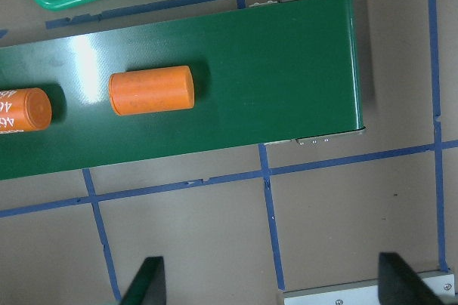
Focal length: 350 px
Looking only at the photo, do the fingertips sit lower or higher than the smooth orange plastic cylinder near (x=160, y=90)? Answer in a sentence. The fingertips are lower in the photo.
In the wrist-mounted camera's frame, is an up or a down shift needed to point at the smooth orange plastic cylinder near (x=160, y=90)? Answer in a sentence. Head up to aim at the smooth orange plastic cylinder near (x=160, y=90).
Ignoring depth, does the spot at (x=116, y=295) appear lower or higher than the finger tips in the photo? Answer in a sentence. In the photo, the spot at (x=116, y=295) appears lower than the finger tips.
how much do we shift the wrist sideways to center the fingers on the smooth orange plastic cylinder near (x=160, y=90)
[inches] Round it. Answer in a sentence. It's 4 inches left.
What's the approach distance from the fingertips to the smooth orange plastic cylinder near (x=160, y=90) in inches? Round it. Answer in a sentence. That'd be 8 inches.
